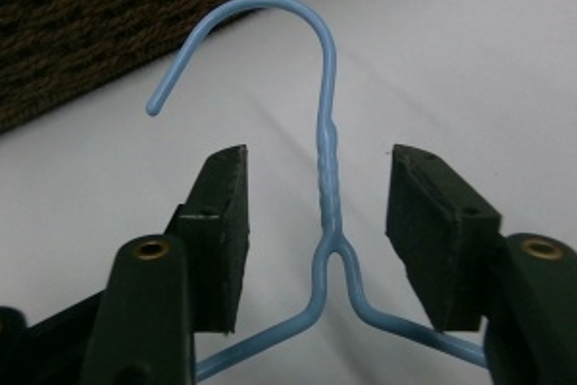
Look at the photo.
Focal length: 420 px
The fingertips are 5 centimeters off the table.
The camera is 14 centimeters above the table.
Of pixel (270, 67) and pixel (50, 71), pixel (270, 67) is lower.
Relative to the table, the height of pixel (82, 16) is 4 centimeters.
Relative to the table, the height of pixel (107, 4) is 4 centimeters.
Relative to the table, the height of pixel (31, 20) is 5 centimeters.
